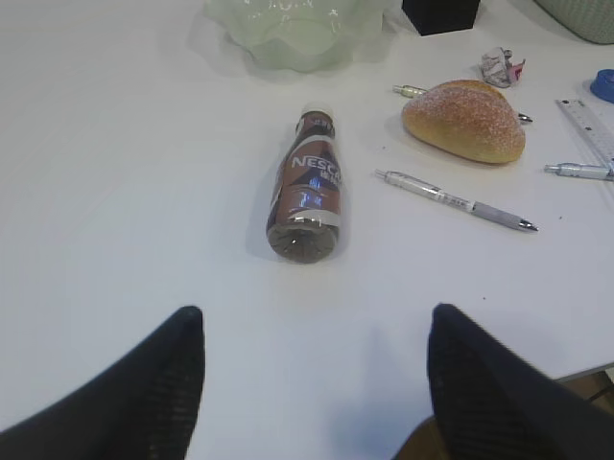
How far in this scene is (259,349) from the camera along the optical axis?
1.132 feet

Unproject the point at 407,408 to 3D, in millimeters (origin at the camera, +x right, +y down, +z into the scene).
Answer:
(67, 131, 320)

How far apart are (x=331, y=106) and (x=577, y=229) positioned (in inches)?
10.45

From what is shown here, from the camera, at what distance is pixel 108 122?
1.636ft

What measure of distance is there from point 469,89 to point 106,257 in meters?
0.352

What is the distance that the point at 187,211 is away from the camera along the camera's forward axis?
1.392ft

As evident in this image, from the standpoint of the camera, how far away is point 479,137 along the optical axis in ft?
1.405

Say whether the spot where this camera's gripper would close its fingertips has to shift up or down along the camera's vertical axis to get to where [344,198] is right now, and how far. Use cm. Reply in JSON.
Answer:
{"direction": "up", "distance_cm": 4.6}

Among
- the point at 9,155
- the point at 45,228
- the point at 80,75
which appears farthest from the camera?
the point at 80,75

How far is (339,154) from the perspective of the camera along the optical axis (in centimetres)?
46.9

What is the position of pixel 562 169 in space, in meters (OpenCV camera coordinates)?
(0.238, -0.042, 0.446)

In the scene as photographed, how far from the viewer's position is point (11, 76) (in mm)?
548

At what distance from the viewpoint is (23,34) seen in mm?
600

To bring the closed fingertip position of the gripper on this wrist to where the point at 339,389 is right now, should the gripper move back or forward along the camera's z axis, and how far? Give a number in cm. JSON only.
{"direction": "forward", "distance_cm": 20.7}

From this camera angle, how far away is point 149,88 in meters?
0.534

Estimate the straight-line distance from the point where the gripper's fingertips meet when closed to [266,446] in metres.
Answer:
0.221

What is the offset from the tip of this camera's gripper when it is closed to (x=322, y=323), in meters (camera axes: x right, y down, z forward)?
(0.009, 0.051, 0.237)

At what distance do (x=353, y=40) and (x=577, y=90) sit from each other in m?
0.256

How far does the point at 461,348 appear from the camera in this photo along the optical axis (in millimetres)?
98

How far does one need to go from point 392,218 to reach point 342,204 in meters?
0.047

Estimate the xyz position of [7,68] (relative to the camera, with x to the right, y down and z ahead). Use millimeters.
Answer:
(-352, -170, 557)

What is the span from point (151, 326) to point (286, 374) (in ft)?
0.357

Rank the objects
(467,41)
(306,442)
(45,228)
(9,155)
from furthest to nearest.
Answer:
1. (467,41)
2. (9,155)
3. (45,228)
4. (306,442)

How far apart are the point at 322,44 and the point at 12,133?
35.2 cm

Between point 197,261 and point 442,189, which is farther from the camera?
point 442,189

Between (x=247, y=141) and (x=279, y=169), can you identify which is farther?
(x=247, y=141)

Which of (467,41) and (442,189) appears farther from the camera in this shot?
(467,41)
